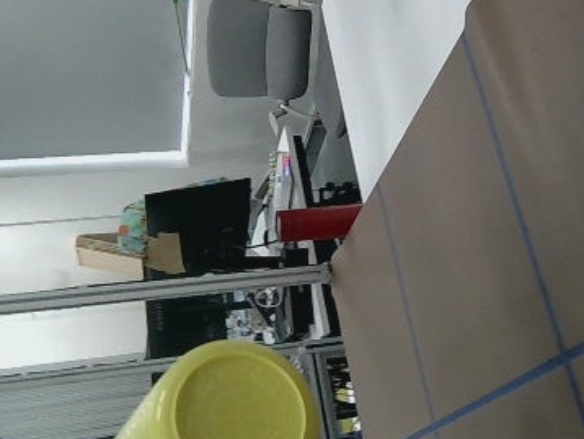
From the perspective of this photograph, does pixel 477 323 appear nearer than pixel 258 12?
Yes

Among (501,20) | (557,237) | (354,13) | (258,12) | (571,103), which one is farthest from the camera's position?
(258,12)

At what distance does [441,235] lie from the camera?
1.01 m

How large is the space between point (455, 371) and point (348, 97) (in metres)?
0.86

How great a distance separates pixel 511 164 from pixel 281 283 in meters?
0.83

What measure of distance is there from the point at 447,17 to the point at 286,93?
6.984 ft

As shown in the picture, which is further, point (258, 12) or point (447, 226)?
point (258, 12)

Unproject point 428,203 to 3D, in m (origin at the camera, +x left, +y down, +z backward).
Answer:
(-0.191, -0.023, -1.048)

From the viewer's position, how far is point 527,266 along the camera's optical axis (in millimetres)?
791

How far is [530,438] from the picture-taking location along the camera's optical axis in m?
0.82

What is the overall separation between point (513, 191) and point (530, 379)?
0.20 metres

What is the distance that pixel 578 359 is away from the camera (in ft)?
2.34

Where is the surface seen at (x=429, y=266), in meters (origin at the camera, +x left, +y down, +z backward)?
(-0.196, 0.067, -1.063)

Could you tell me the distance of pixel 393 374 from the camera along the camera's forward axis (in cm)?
126.1

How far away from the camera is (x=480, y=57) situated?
851mm

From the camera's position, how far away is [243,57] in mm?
3225

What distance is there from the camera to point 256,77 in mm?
3297

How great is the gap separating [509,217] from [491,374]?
0.21 meters

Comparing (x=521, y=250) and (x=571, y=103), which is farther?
(x=521, y=250)

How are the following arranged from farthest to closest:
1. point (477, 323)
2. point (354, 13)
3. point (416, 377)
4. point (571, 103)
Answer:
point (354, 13) > point (416, 377) > point (477, 323) > point (571, 103)

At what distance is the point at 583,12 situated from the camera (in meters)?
0.65

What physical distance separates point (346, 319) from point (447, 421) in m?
0.49

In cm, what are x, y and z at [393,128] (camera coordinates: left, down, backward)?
(-19.8, -17.7, -144.7)
